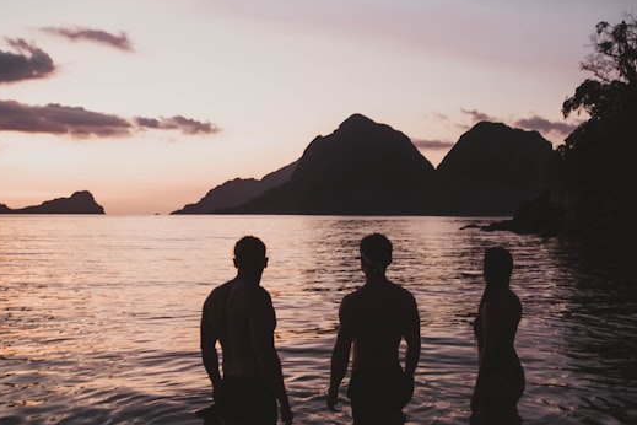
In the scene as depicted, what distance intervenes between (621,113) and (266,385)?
77.8 m

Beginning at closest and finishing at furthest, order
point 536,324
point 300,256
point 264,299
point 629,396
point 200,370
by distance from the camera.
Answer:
1. point 264,299
2. point 629,396
3. point 200,370
4. point 536,324
5. point 300,256

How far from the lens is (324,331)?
18474 millimetres

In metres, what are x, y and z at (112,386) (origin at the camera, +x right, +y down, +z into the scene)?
(-3.71, 3.18, 12.09)

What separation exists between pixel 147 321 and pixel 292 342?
586 centimetres

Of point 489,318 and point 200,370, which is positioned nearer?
point 489,318

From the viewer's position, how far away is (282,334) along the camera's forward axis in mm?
17952

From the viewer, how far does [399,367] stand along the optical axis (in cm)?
810

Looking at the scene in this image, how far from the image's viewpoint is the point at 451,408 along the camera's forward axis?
33.0ft

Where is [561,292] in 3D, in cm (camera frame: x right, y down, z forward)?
(991, 327, 2550)

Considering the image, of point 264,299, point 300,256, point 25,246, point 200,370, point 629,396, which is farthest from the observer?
point 25,246

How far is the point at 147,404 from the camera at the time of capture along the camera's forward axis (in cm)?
1081

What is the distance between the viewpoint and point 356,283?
3226 centimetres

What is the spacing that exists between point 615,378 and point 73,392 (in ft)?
32.4

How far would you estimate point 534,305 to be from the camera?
22.2 metres

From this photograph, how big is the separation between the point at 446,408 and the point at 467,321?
964 centimetres

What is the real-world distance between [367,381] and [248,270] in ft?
6.73

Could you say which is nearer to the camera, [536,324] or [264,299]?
[264,299]

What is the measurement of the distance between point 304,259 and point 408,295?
142ft

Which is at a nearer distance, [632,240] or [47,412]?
[47,412]

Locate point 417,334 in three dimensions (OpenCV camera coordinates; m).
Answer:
(1.25, 1.53, 7.95)

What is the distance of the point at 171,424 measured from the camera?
9.72m

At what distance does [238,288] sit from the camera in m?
7.54
